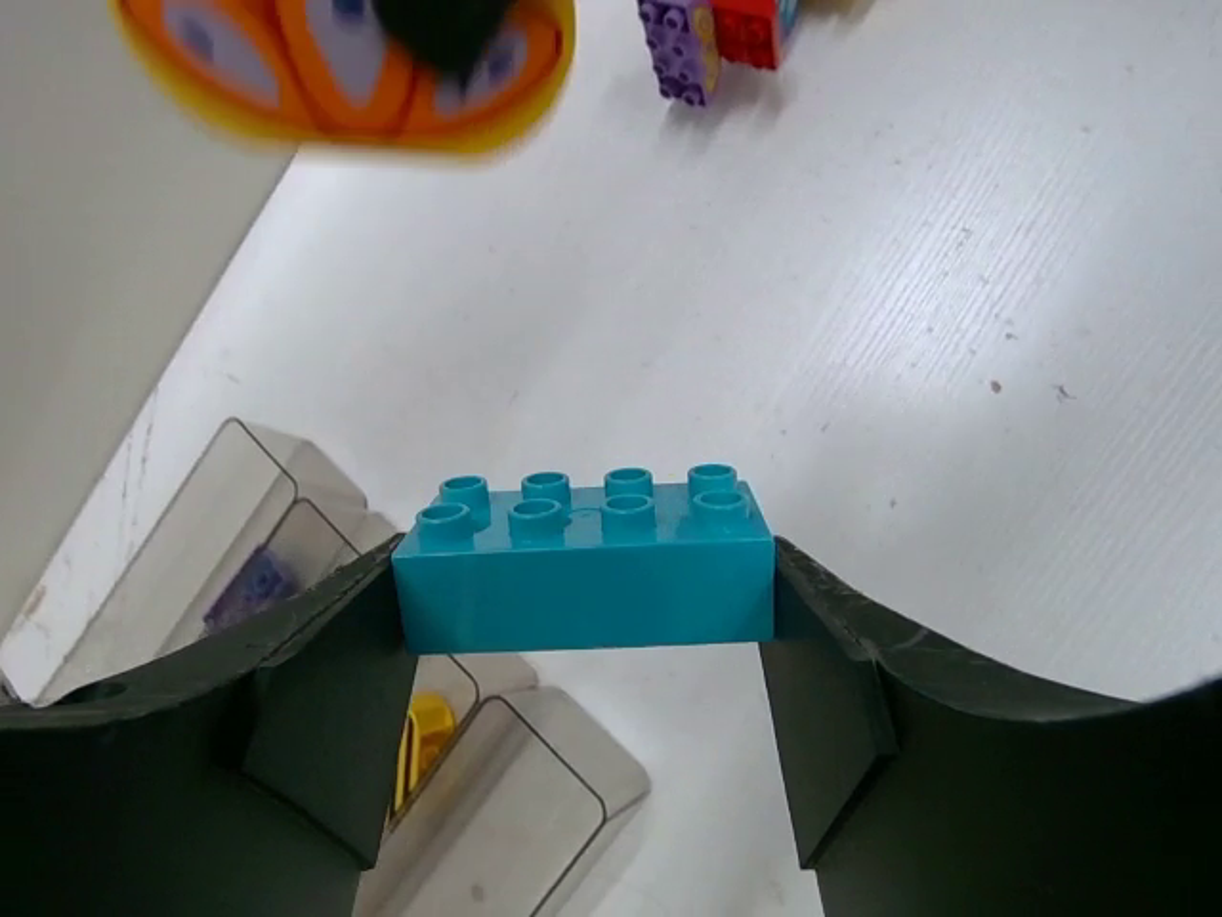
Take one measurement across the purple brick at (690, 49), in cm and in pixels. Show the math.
Real size ≈ 3.3 cm
Edges: (651, 56), (714, 46)
Apparent size = sqrt((714 - 651)^2 + (56 - 46)^2) = 64 px
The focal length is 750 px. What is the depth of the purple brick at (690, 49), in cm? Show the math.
Depth = focal length * real size / apparent size = 750 * 3.3 / 64 = 38.7 cm
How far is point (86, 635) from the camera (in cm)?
45.7
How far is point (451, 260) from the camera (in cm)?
47.1
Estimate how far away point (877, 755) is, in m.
0.08
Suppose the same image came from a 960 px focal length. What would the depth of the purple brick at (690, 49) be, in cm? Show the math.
Depth = focal length * real size / apparent size = 960 * 3.3 / 64 = 49.5 cm
